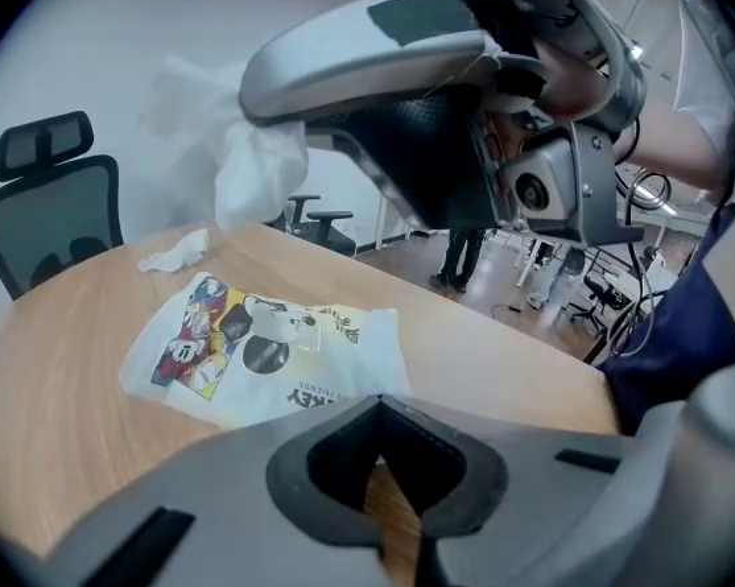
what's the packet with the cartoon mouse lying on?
a wooden table
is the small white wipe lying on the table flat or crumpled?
crumpled
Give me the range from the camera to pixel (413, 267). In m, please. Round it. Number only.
2.4
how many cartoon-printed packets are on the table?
there is one packet.
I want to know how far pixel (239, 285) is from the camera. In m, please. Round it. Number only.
0.2
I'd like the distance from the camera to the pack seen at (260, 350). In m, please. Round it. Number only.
0.1
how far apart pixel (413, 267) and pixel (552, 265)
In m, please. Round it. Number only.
2.0
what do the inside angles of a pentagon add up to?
540 degrees
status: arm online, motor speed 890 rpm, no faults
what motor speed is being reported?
890 rpm
